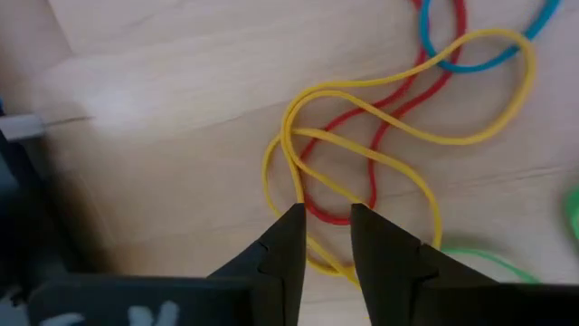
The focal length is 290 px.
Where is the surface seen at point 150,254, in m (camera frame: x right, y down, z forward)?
(-0.075, 0.047, 0.154)

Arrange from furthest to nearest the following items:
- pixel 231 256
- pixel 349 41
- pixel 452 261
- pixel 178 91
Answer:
pixel 231 256 → pixel 178 91 → pixel 349 41 → pixel 452 261

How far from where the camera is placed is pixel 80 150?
5.63 inches

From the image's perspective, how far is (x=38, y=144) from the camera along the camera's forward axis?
0.15 m

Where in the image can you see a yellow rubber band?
(397,118)

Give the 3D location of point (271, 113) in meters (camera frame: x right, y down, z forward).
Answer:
(-0.008, -0.020, 0.114)

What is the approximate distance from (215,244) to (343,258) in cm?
6.1

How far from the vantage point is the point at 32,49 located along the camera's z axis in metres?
0.13

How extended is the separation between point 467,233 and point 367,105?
2.46 inches

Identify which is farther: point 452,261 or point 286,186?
point 286,186

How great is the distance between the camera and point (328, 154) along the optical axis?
0.374 feet

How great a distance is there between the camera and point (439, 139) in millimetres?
101

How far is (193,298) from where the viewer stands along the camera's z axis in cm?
3.5

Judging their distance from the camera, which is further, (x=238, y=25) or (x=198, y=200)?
(x=198, y=200)

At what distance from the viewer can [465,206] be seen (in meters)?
0.11

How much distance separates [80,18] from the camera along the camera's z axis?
0.12 meters

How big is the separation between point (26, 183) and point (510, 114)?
0.653 feet

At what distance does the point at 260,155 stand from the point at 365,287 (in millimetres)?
64
